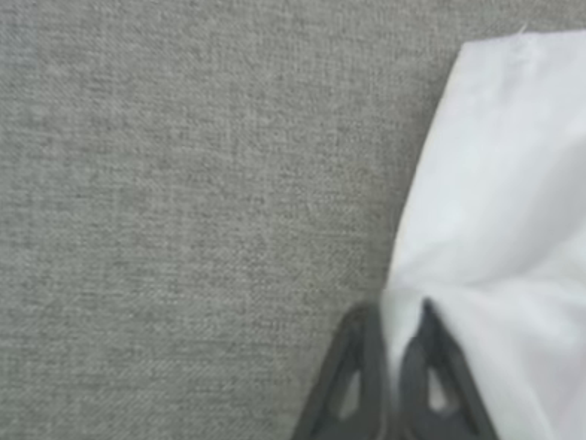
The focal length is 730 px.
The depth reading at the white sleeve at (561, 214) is 15.4 centimeters.
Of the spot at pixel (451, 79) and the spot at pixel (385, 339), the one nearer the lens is the spot at pixel (385, 339).
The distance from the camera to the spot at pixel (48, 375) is 14.2 centimeters.
